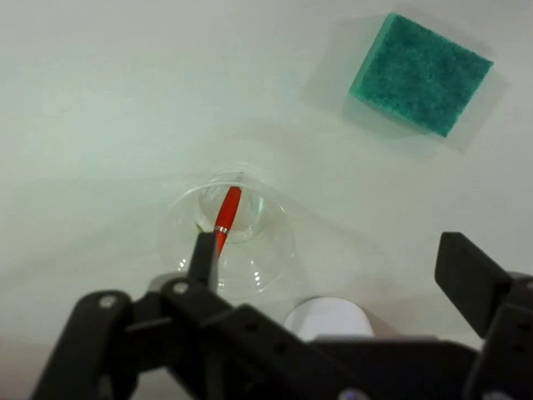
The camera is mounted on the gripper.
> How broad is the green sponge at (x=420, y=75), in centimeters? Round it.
8 centimetres
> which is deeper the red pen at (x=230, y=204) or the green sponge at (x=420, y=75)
the red pen
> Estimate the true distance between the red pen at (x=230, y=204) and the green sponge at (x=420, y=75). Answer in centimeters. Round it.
17 centimetres
